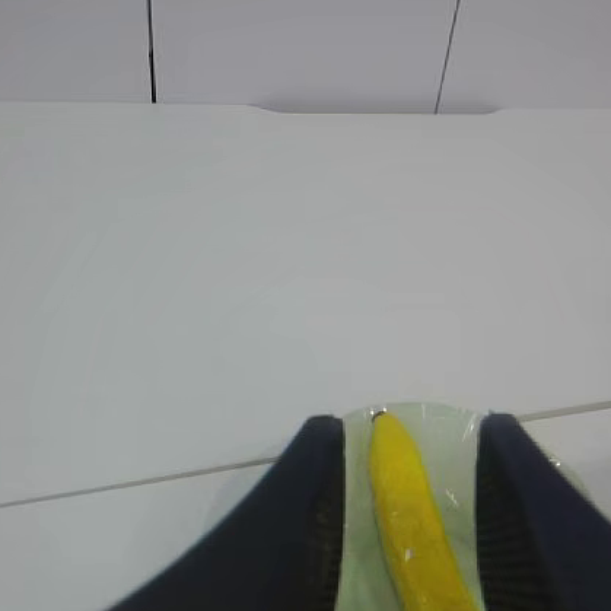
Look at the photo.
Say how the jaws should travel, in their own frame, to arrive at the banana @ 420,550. 0.8 centimetres right, 23.5 centimetres down, 24.4 centimetres forward
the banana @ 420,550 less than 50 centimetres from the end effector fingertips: yes
